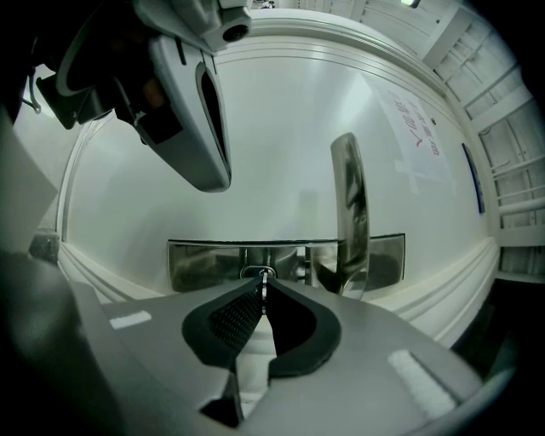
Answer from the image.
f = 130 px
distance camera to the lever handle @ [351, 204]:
8 centimeters
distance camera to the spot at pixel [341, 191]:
9 centimeters
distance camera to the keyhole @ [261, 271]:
12 centimeters
